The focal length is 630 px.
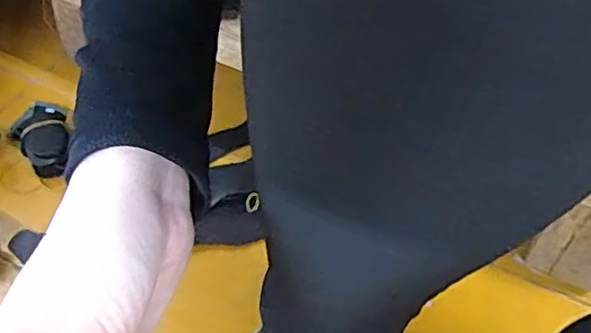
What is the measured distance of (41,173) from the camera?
57.4cm

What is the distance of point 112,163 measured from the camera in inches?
8.69

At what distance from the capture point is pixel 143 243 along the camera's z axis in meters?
0.21

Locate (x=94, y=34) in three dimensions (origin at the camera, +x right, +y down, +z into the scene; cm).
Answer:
(-8.8, -5.7, 26.9)

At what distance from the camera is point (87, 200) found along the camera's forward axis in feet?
0.71

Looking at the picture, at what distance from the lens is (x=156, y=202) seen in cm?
22.7

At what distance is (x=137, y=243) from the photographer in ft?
0.70

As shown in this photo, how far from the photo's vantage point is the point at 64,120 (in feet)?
1.98

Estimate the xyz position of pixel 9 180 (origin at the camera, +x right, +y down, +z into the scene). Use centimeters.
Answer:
(-27.4, 1.2, 57.3)

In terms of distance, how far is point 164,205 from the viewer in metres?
0.23

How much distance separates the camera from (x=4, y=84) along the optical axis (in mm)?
658
